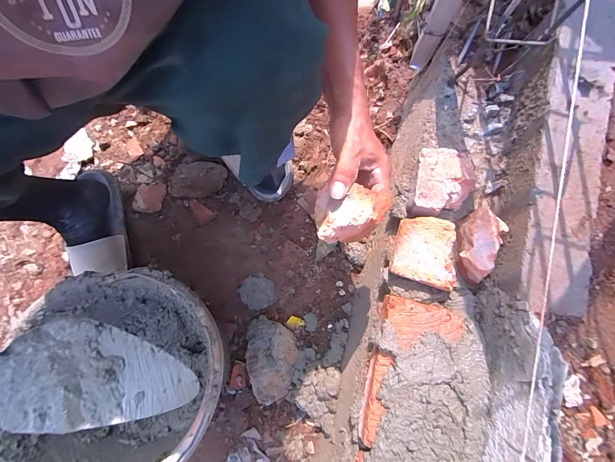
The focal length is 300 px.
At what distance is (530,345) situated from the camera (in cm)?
27.9

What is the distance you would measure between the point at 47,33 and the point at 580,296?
0.528 m

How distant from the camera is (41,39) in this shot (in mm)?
178

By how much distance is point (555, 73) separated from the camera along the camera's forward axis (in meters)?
0.384

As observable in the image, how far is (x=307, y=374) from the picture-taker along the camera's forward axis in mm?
491

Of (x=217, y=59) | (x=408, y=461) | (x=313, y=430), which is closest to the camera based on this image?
(x=217, y=59)

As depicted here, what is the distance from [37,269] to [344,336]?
621mm

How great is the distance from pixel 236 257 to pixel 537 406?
0.474 m

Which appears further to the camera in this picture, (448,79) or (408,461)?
(448,79)

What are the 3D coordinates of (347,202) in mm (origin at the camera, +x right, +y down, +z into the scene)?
(40, -28, 295)

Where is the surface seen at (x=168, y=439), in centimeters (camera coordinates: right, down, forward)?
(-20.3, 30.5, 44.2)

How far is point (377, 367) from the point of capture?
0.352 metres

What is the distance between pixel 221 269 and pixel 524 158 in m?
0.516

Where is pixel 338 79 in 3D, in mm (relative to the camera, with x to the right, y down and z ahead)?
(35, -167, 333)

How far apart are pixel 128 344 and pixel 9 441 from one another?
9.59 inches

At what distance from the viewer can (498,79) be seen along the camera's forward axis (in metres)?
0.453

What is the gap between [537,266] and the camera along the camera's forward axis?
1.155ft

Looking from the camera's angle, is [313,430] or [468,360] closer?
[468,360]

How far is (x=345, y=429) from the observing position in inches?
16.69

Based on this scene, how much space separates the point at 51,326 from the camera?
27.7 cm

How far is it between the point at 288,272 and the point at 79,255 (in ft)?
1.236

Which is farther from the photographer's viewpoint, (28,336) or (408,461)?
(408,461)

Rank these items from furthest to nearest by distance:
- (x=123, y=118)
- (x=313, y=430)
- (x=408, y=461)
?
1. (x=123, y=118)
2. (x=313, y=430)
3. (x=408, y=461)
